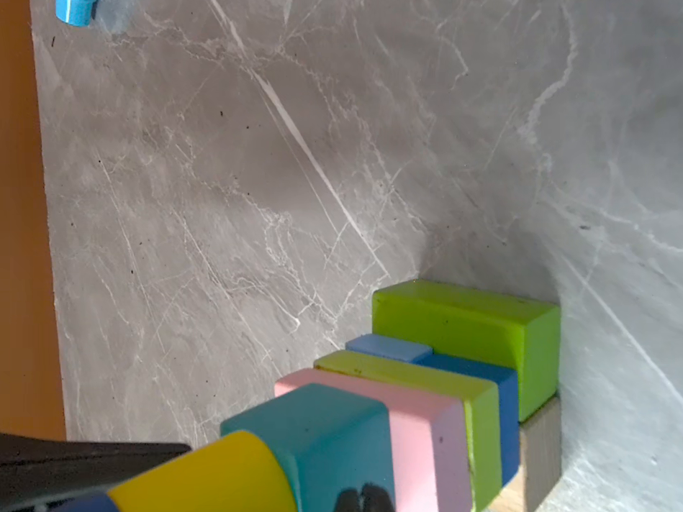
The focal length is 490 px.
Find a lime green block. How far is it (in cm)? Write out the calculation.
Pixel: (481, 326)
Endpoints: (373, 332), (557, 366)
Apparent size = √((557 − 373)² + (366 − 332)²) = 187 px
Actual size ≈ 6.4 cm
Depth = focal length × actual size / apparent size = 490 × 6.4 / 187 = 16.8 cm
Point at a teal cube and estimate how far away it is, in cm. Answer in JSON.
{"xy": [323, 428], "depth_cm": 11.1}
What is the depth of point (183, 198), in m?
0.334
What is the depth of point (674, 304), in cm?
14.4
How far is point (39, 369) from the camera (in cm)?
56.2
